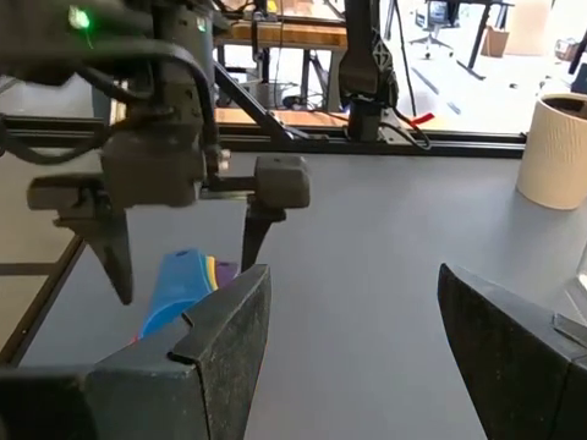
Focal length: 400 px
### Can you measure the spot at pixel (554, 418) to the spot at pixel (532, 37)? Measure in millimeters. Answer in JSON.
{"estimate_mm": 5819}

### Distance from camera: which is greater, the spot at pixel (532, 37) or the spot at pixel (470, 100)? Answer in JSON.
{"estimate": "spot at pixel (532, 37)"}

### Measure how far the spot at pixel (242, 155) and the spot at pixel (455, 208) are from each other. Measure in millimeters. Answer in JSON.
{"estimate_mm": 361}

### Give me the depth of the spot at pixel (455, 208). Measure in millimeters. Answer in JSON.
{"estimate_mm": 568}

### Estimate the true distance between the spot at pixel (470, 100) and the spot at pixel (78, 179). Measure in millimeters. Answer in JSON.
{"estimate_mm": 3949}

### Please tell me the depth of the spot at pixel (554, 418) as seen from the camera. Measure in millimeters. Answer in JSON.
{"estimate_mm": 59}

### With the spot at pixel (78, 179) as zero, what's the depth of the spot at pixel (346, 104)? Measure in millimeters. Answer in JSON.
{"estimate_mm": 387}

### From the camera, how far is the spot at pixel (242, 155)? Measure in millimeters. Answer in JSON.
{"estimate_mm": 698}

